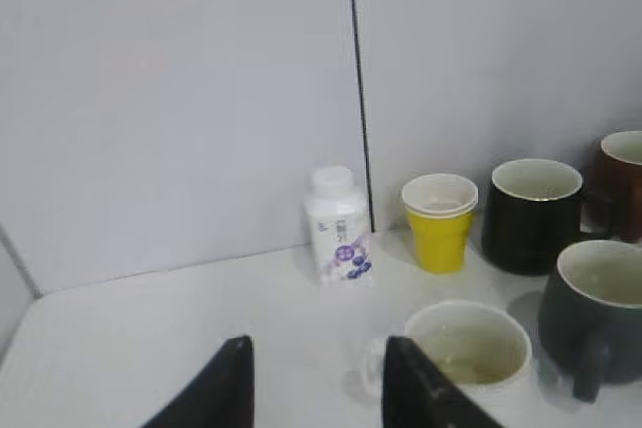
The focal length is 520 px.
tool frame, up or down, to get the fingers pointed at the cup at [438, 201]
down
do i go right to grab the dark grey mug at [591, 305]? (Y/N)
Y
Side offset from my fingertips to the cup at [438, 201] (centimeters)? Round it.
right: 13
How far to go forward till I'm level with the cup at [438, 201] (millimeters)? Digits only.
411
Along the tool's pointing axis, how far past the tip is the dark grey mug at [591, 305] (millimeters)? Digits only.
233
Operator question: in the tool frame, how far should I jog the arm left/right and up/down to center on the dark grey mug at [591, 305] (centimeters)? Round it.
right: 20; down: 10
